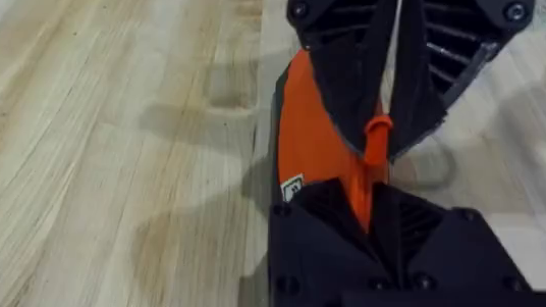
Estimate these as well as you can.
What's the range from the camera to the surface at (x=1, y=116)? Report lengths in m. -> 0.308m
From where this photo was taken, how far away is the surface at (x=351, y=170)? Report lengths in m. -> 0.187m
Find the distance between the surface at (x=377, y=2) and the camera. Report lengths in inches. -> 5.9in
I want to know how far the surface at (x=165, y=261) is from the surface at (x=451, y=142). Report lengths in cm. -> 26.4cm
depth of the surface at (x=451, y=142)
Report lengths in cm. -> 33.9cm
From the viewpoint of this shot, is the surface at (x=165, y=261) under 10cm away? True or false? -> false
